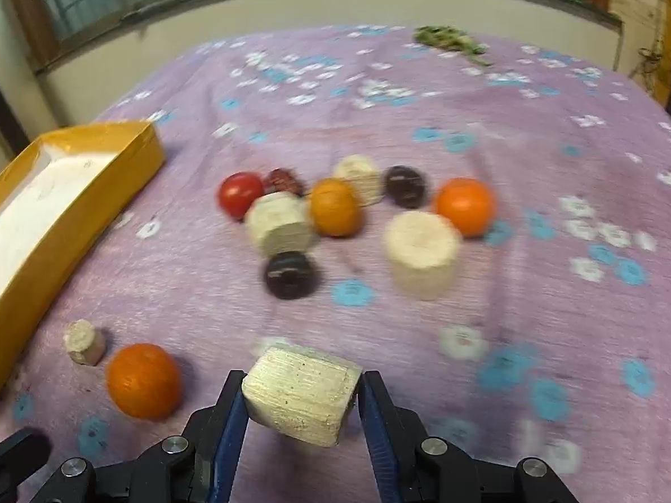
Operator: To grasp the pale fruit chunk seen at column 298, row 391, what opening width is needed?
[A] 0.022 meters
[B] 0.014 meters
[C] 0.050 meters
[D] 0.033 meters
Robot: [D]
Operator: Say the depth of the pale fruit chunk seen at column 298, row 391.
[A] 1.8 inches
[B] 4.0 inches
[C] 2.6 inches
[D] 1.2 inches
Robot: [B]
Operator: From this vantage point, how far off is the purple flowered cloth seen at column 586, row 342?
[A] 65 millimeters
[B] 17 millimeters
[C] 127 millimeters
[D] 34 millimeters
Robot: [C]
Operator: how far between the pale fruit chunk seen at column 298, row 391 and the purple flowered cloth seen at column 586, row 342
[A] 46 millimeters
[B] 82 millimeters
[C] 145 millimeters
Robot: [C]
